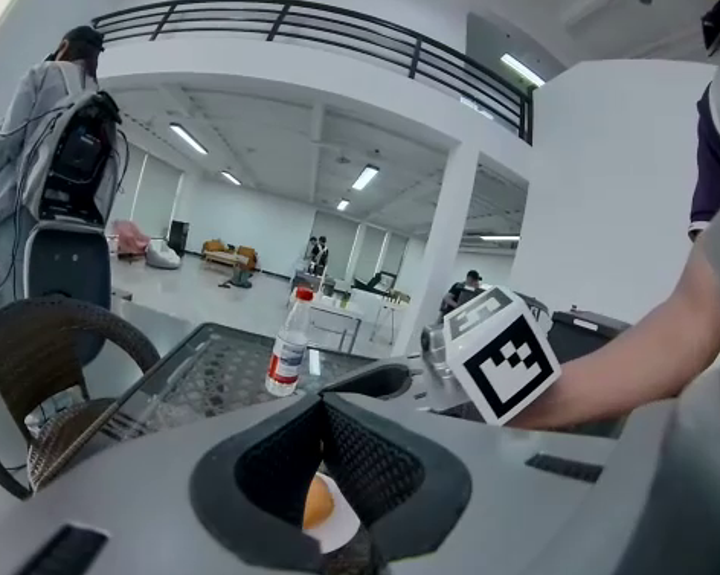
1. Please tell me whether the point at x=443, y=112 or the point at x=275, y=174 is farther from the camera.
The point at x=275, y=174
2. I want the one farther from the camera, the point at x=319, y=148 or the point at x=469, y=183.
The point at x=319, y=148
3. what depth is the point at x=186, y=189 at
4.43 meters
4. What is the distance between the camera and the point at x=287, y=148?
3.42 meters
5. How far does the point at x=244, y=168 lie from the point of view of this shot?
4.57 meters
